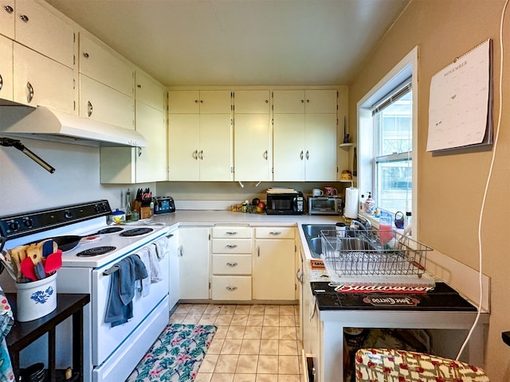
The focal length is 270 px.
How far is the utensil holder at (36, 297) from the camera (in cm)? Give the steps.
Endpoints: (56, 272), (18, 321)
True size ≈ 28.2 cm
Size in the image = sqrt((56 - 18)^2 + (321 - 272)^2) = 62 px
Depth = focal length * true size / size in the image = 270 * 28.2 / 62 = 122.8 cm
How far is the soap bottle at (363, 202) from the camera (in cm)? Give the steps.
Endpoints: (363, 194), (361, 213)
True size ≈ 18.5 cm
Size in the image = sqrt((363 - 361)^2 + (213 - 194)^2) = 19 px
Depth = focal length * true size / size in the image = 270 * 18.5 / 19 = 262.9 cm
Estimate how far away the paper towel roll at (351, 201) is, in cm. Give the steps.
Endpoints: (352, 187), (350, 219)
True size ≈ 32.1 cm
Size in the image = sqrt((352 - 350)^2 + (219 - 187)^2) = 32 px
Depth = focal length * true size / size in the image = 270 * 32.1 / 32 = 270.8 cm
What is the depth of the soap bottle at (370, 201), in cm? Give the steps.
Endpoints: (370, 192), (369, 213)
True size ≈ 19.7 cm
Size in the image = sqrt((370 - 369)^2 + (213 - 192)^2) = 21 px
Depth = focal length * true size / size in the image = 270 * 19.7 / 21 = 253.3 cm
